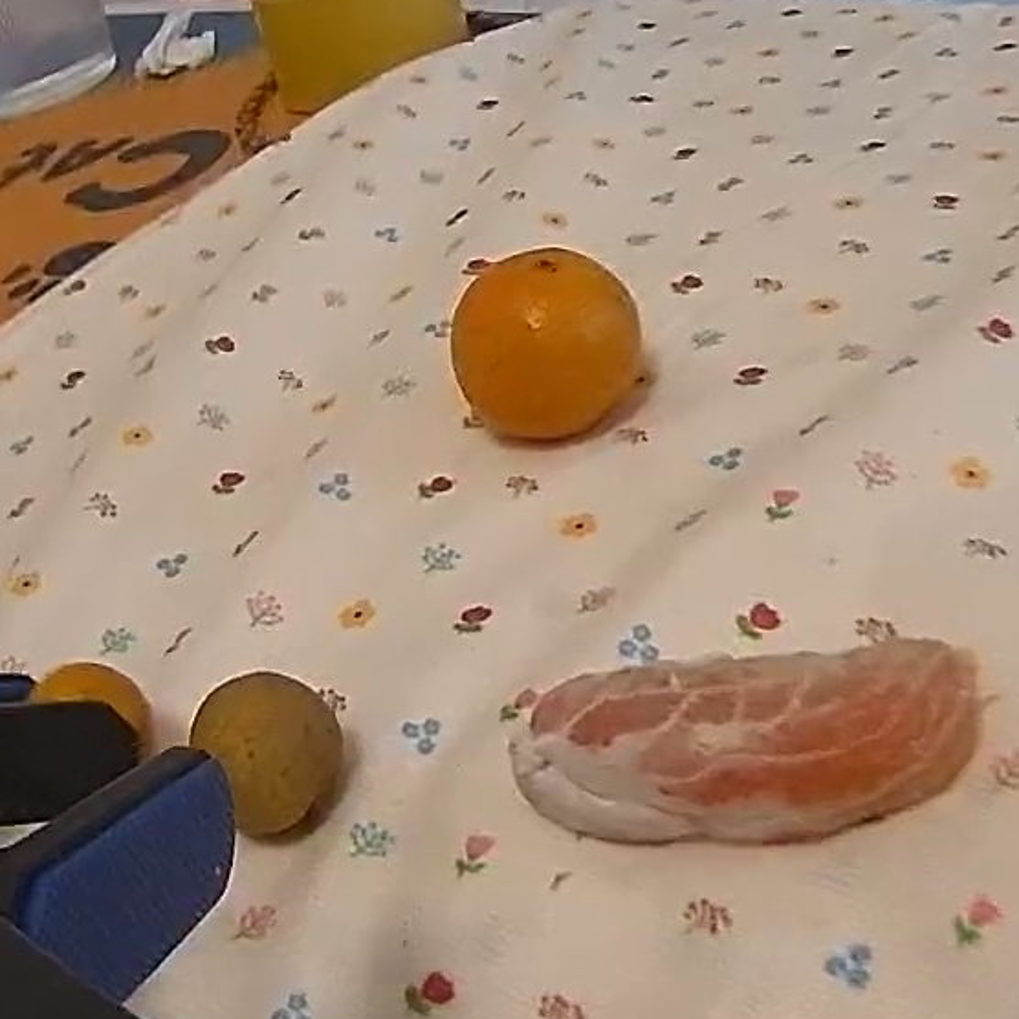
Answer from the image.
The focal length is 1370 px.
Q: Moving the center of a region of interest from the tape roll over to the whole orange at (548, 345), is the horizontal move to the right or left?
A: Right
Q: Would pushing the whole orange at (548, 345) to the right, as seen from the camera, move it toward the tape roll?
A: No
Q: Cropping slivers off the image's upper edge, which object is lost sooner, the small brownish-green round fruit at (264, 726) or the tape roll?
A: The tape roll
